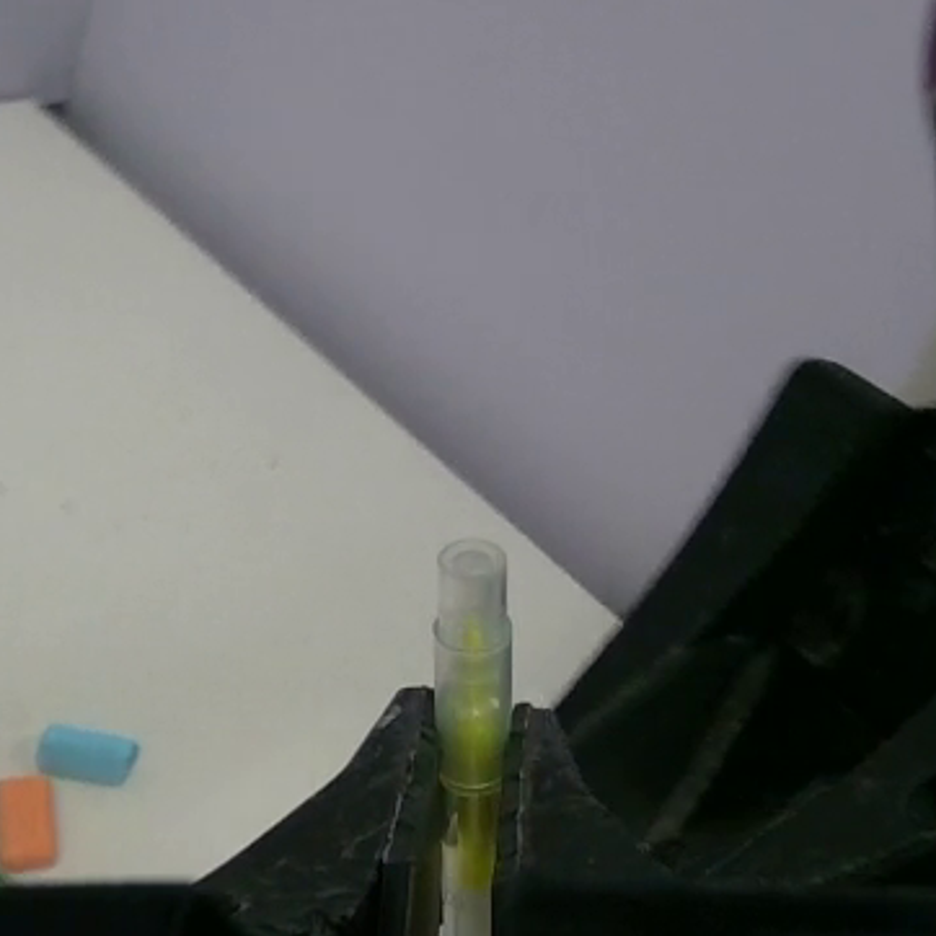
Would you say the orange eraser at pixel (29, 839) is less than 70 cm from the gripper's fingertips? Yes.
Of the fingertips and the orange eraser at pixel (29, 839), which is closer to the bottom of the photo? The orange eraser at pixel (29, 839).
